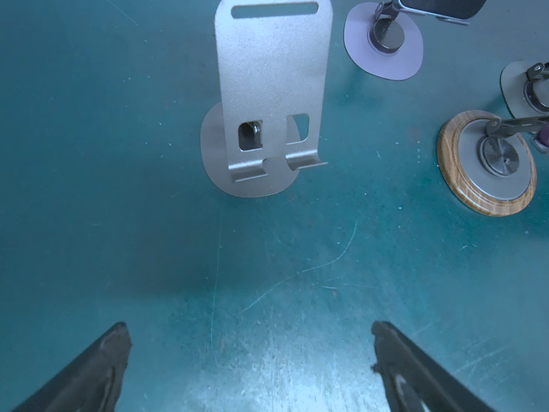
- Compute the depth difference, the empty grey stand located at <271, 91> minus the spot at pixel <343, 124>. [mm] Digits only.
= -95
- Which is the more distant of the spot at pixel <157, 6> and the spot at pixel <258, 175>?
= spot at pixel <157, 6>
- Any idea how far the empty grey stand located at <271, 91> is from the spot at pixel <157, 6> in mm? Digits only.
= 171
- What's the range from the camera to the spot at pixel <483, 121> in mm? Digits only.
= 244
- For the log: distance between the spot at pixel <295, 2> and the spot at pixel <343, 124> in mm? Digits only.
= 125
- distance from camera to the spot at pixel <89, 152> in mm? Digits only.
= 173
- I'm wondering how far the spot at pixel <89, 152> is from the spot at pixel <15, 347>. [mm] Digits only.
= 125
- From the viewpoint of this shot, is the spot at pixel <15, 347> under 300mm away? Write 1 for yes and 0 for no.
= 1
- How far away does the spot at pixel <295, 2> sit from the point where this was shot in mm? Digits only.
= 113
